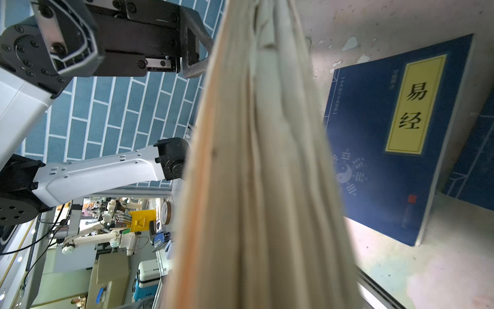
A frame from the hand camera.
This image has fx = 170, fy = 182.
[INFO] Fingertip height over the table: 17.7 cm
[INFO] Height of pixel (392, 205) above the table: 1.7 cm
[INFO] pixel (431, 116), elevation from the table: 1.7 cm
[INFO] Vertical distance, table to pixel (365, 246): 0.0 cm
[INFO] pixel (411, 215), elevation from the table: 2.1 cm
